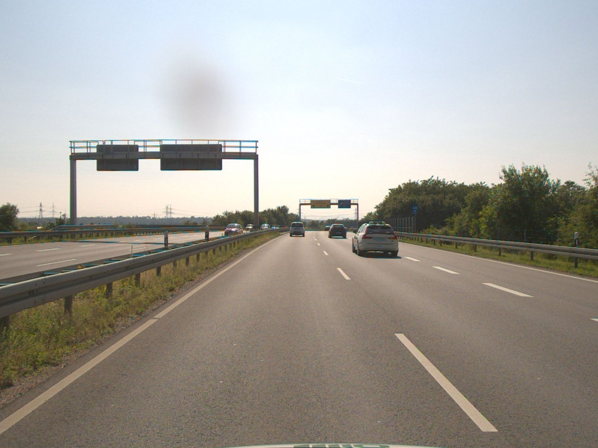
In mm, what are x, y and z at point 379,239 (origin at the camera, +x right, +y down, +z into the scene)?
(3596, 680, 26785)

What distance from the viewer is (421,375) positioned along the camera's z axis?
245 inches

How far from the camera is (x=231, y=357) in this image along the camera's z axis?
6.90 meters

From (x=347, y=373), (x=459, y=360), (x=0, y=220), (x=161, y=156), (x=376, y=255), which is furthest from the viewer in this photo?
(x=161, y=156)

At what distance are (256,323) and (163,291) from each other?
3.89m

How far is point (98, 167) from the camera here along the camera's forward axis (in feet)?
169

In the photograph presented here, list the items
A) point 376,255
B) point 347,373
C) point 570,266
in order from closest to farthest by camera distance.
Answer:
point 347,373 → point 570,266 → point 376,255

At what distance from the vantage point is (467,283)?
1594cm

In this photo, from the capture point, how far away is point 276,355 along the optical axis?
694 centimetres

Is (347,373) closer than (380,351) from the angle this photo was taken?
Yes

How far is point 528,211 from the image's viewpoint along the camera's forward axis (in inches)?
1255

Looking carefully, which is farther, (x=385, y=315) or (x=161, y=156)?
(x=161, y=156)

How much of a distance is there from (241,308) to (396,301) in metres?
3.25

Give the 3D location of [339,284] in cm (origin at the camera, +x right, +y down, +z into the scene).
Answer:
(102, 146, 1520)

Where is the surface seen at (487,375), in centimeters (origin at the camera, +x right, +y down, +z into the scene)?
(196, 151, 627)

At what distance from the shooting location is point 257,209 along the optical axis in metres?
50.8

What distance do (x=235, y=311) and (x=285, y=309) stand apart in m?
1.00

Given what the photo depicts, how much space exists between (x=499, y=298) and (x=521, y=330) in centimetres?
385

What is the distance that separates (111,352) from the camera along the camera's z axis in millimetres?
7100

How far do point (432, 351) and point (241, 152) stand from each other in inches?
1776

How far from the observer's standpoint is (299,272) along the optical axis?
18436 millimetres

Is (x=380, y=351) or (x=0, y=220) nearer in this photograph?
(x=380, y=351)

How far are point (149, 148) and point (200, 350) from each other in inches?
1819
